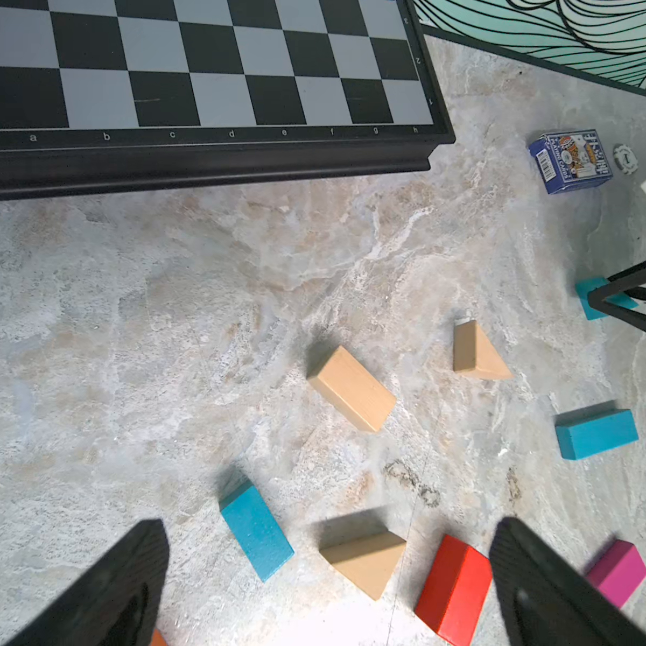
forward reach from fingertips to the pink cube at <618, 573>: 131 mm
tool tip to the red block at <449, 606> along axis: 81 mm
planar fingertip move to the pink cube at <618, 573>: Right: 259 mm; down: 236 mm
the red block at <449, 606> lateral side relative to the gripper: Right
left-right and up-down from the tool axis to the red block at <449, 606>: Right: 86 mm; down: 187 mm
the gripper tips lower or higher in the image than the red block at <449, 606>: Higher
